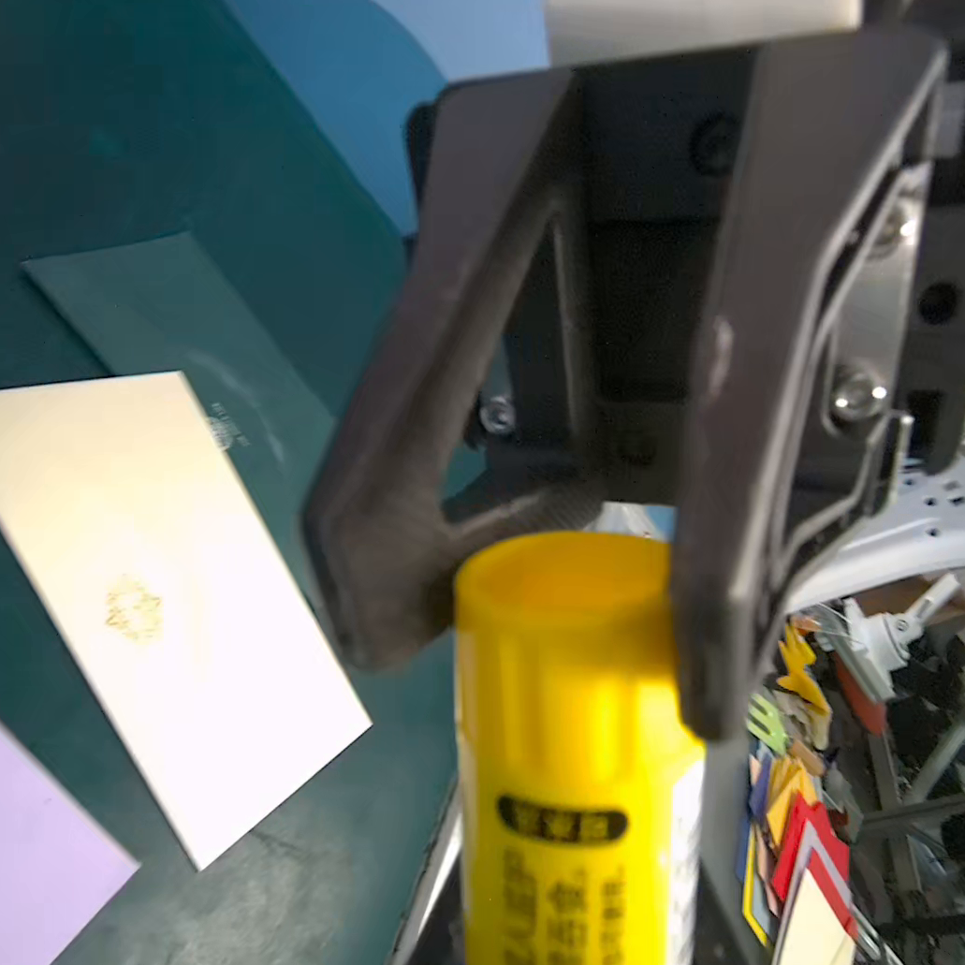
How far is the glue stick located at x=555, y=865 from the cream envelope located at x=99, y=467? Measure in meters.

0.333 m

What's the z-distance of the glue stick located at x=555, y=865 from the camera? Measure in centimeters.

5.8 cm

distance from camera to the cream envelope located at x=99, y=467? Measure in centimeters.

30.0 cm

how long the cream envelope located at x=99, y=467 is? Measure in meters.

0.217 m

